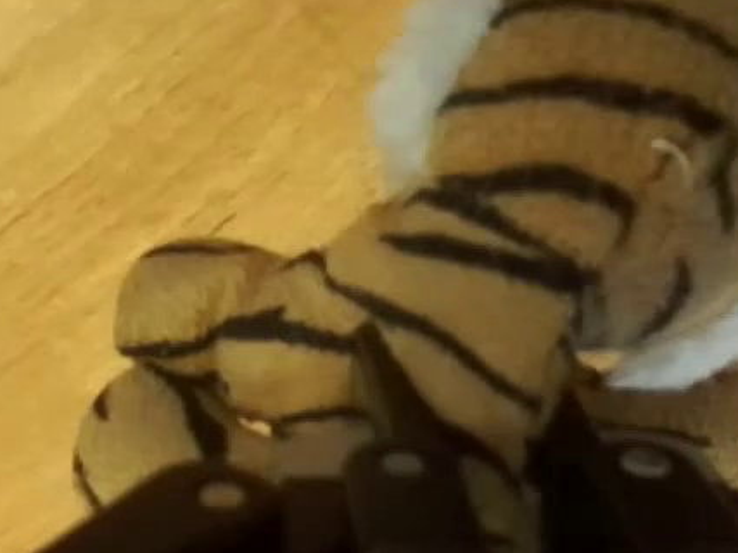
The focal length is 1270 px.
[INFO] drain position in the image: can't see any drain
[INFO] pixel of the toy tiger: [624, 116]
